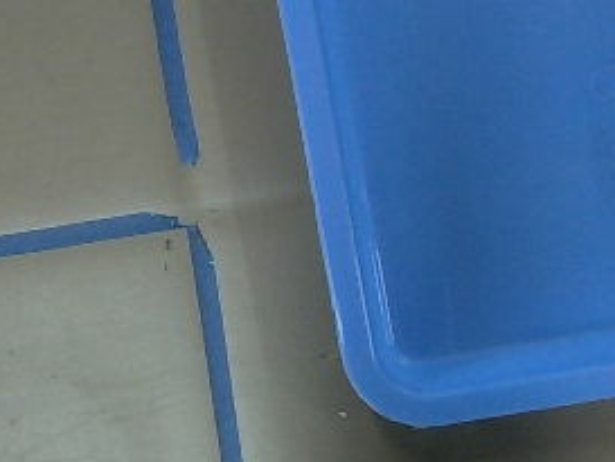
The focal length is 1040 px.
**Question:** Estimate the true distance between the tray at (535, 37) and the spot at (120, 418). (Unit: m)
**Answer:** 0.258 metres

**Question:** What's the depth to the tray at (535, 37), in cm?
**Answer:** 47.8 centimetres

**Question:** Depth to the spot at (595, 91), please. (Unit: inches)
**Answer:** 18.8 inches

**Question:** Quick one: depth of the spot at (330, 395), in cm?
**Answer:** 48.4 centimetres

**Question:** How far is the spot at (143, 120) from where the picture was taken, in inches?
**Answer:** 19.0 inches

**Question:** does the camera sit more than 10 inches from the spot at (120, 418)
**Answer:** Yep

